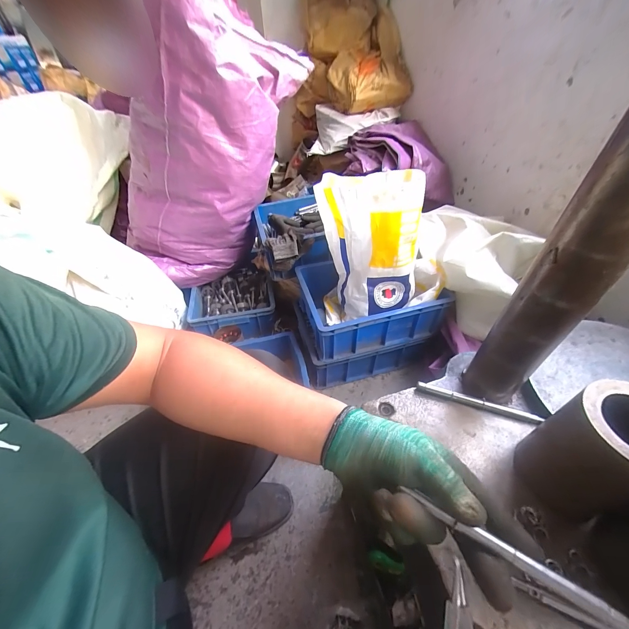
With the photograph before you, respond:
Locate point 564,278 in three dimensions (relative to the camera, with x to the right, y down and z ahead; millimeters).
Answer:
(227, -33, 260)

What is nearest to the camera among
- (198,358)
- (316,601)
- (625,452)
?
(625,452)

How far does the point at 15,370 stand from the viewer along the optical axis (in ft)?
0.67

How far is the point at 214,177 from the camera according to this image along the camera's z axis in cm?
80.5

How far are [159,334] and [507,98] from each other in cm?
112.1

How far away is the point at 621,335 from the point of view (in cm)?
44.9

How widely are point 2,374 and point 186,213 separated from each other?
0.77 m

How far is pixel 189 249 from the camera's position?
94.6cm

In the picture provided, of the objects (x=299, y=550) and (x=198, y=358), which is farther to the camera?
(x=299, y=550)

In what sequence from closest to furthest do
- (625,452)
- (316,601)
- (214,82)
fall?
(625,452) < (316,601) < (214,82)

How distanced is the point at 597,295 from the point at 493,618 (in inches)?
11.90

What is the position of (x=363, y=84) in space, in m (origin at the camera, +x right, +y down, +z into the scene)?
(0.183, -0.850, 1.054)

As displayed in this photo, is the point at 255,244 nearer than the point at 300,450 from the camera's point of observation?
No

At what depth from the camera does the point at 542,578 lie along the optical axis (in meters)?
0.20

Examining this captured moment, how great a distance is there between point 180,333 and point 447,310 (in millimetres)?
697

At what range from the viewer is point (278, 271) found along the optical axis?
90.9cm

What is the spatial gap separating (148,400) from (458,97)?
1.28m

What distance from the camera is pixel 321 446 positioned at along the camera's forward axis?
0.29 metres

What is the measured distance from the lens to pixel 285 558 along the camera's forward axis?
0.62m

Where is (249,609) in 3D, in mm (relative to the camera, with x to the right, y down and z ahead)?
(-131, 596, 575)

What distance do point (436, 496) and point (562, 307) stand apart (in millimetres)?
213

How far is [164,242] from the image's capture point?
3.064 feet

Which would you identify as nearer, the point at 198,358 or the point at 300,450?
the point at 300,450
